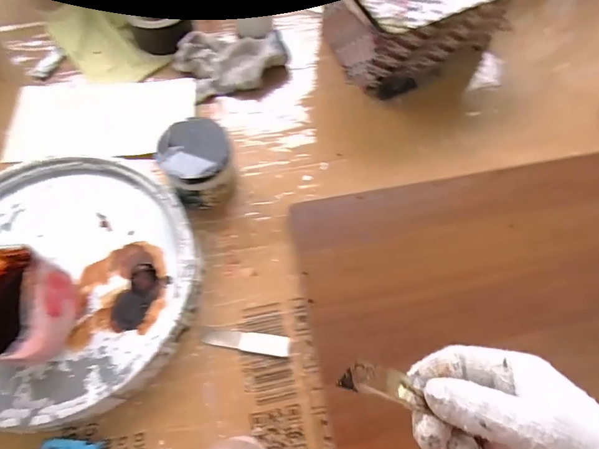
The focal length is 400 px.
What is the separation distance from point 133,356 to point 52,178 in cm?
23.4

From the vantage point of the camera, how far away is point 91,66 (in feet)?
1.824

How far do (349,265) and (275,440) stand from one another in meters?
0.199

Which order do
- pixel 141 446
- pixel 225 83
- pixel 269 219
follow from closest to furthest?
pixel 141 446 < pixel 269 219 < pixel 225 83

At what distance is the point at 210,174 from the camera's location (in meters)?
0.422

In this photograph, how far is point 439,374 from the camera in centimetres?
23.9

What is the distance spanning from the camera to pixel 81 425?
1.292 ft

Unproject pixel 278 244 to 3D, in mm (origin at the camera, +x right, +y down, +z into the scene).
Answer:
(-26, 24, 471)

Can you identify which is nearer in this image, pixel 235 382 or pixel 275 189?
pixel 235 382

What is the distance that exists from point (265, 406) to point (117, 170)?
0.315 metres

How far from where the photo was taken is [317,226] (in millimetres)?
470

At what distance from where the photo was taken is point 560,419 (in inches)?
7.75

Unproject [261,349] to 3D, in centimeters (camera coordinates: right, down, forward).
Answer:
(-4.0, 13.5, 42.6)

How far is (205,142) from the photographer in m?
0.433

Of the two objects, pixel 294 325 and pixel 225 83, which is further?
pixel 225 83

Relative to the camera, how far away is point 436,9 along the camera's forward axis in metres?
0.471

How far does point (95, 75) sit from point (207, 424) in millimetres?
469

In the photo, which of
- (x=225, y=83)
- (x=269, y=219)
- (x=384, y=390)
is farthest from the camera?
(x=225, y=83)

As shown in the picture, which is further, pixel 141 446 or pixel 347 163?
pixel 347 163

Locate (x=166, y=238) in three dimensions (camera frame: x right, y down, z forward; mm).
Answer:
(-151, 16, 451)

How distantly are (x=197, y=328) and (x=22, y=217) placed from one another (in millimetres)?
235

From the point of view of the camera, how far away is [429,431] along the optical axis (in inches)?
8.67

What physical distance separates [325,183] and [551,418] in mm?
353
